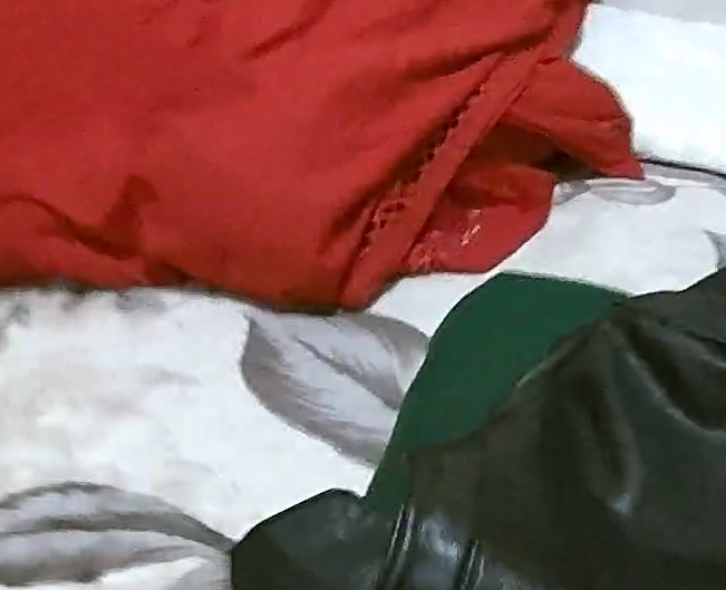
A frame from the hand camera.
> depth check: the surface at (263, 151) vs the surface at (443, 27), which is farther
The surface at (443, 27) sits farther back.
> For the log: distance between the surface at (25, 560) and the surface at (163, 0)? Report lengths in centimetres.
About 52.4 cm.
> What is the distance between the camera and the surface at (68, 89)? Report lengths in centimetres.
Close to 60.4 cm.
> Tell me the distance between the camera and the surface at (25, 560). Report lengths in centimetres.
Estimated at 36.3 cm.
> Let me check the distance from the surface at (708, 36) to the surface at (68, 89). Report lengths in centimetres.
Just about 86.9 cm.
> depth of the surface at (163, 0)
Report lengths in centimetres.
That's 61.6 cm.
